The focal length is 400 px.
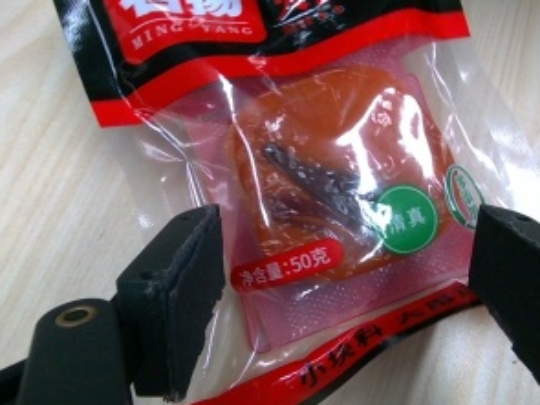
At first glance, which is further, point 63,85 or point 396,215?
point 63,85

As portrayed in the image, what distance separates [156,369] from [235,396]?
2.5 centimetres

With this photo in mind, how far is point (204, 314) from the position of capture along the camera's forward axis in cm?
8.1

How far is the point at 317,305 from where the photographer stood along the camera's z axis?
8.6 cm

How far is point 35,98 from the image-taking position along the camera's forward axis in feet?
0.471

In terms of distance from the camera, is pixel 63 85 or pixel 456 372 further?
pixel 63 85

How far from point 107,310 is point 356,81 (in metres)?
0.070

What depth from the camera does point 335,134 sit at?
0.288 ft

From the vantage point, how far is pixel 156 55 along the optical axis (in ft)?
0.314

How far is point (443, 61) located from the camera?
113 millimetres

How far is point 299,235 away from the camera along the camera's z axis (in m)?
0.085

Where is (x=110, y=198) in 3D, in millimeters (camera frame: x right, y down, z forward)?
(-49, -1, 130)

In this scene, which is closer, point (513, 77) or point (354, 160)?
point (354, 160)

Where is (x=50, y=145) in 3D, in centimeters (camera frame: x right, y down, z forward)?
(-7.1, -1.8, 13.7)

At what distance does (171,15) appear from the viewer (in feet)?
0.318

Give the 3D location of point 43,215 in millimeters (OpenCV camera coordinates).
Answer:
(-69, 4, 129)

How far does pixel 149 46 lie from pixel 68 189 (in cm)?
5.9

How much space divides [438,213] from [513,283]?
0.020 m

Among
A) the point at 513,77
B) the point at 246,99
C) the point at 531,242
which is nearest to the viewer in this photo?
the point at 531,242

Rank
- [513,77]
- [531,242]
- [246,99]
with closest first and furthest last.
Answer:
[531,242] < [246,99] < [513,77]

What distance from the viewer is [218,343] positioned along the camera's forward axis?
10.6 centimetres

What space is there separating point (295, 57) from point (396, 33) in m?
0.028
